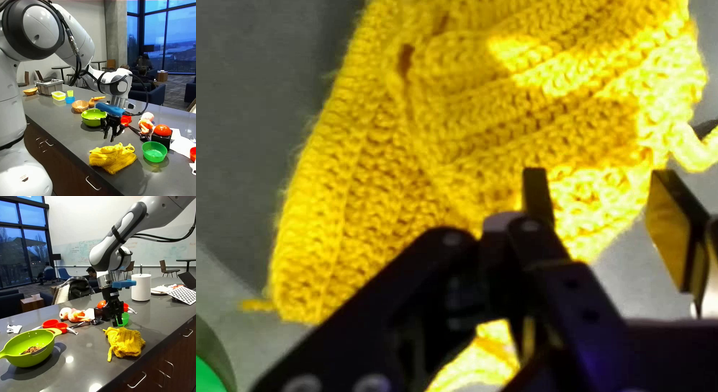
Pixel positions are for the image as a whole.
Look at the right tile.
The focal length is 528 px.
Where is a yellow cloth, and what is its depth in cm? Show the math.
Location: (508, 106)
Edge pixels: (297, 163), (702, 65)
Apparent span = √((702 − 297)² + (163 − 65)²) = 417 px
Physical span ≈ 18.1 cm
Distance from the camera = focal length × physical span ÷ apparent span = 528 × 18.1 ÷ 417 = 22.9 cm
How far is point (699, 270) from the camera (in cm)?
13.5
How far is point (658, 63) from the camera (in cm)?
21.7
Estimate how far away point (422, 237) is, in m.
0.12
